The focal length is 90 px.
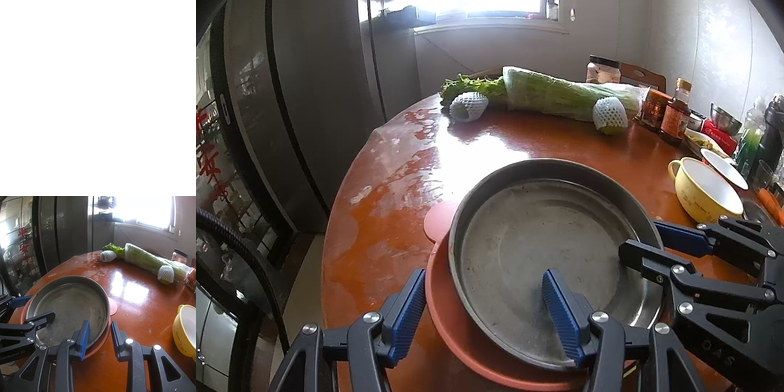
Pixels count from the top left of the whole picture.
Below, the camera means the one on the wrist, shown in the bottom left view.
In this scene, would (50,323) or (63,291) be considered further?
(63,291)

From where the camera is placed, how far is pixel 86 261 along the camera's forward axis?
0.388m

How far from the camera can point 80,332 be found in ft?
0.303

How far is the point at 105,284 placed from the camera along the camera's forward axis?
254mm

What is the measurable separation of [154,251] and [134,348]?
1.342 metres

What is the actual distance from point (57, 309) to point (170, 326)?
23.1 centimetres

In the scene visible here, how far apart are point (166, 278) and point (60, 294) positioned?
307mm

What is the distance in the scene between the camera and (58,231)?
844 mm

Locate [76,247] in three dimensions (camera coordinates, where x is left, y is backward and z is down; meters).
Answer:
(0.221, -0.866, -0.481)

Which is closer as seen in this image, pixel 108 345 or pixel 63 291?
pixel 108 345

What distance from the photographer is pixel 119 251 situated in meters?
0.376

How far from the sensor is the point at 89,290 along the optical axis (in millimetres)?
165

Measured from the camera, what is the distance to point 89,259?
16.56 inches

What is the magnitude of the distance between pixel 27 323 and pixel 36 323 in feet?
0.041

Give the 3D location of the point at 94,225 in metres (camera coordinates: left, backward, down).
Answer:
(0.037, -0.737, -0.678)

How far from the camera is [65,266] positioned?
354mm

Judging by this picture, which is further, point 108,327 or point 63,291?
point 63,291
